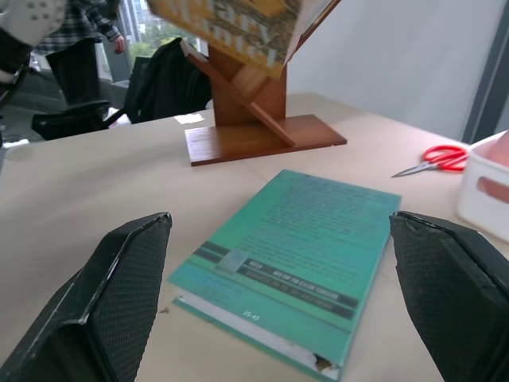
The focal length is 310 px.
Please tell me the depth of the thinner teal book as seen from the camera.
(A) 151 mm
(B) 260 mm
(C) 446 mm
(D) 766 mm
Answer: B
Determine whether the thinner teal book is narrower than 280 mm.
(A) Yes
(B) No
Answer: A
